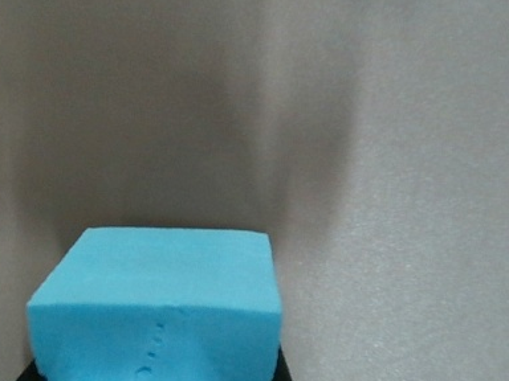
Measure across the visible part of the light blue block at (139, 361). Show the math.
Real span: about 5.6 cm
Endpoints: (37, 361), (276, 361)
Span in the image = 276 - 37 = 239 px
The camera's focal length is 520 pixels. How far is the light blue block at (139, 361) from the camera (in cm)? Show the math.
Distance from the camera = focal length * real span / span in the image = 520 * 5.6 / 239 = 12.2 cm
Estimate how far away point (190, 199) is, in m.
0.17
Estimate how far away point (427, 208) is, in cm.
16.4
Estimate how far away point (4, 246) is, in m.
0.19
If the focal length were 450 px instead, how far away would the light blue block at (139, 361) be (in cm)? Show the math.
Distance from the camera = focal length * real span / span in the image = 450 * 5.6 / 239 = 10.5 cm
